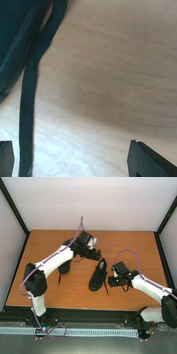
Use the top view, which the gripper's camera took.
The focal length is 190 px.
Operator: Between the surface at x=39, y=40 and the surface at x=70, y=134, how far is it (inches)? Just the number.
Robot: 3.0
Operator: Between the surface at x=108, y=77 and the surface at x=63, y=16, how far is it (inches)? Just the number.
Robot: 2.2
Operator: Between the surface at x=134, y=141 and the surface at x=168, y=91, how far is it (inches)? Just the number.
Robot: 2.6
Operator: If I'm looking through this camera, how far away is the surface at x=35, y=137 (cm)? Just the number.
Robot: 15.3
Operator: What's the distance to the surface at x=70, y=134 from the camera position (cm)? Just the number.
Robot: 15.0
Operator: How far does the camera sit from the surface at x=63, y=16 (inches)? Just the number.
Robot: 5.6
